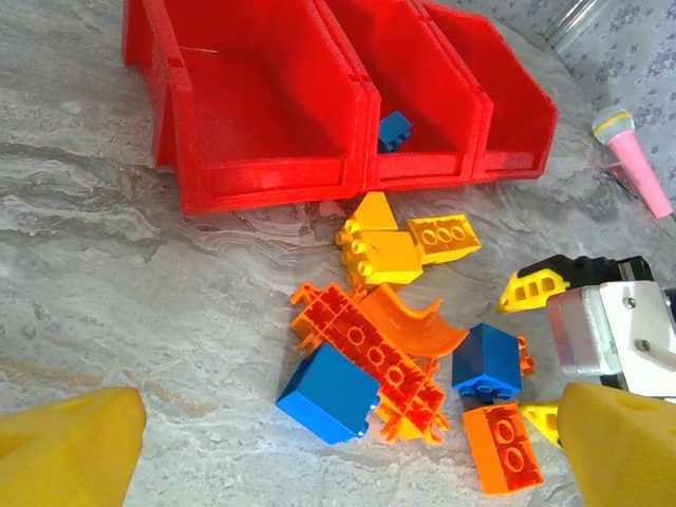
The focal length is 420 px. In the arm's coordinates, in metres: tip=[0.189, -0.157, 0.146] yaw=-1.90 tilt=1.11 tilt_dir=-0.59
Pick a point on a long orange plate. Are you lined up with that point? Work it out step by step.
Long orange plate: pixel (376, 360)
Where the gripper would land, going straight down: (219, 473)
Offset right in the image ≈ 0.076 m
Offset up in the image ≈ 0.062 m
Image right, in the arm's axes = (cos(yaw), sin(yaw)) = (cos(-1.90), sin(-1.90)) = (-0.323, -0.946)
Image up, in the arm's axes = (-sin(yaw), cos(yaw)) = (0.946, -0.323)
Move = offset right × image right + offset up × image up = 0.076 × (-0.323, -0.946) + 0.062 × (0.946, -0.323) = (0.034, -0.092) m
Goal = tip + move = (0.189, -0.157) + (0.034, -0.092) = (0.223, -0.249) m
Distance to move = √(0.034² + (-0.092)²) = 0.098 m
Lined up (within 0.02 m)? 0.098 ≥ 0.02, so no
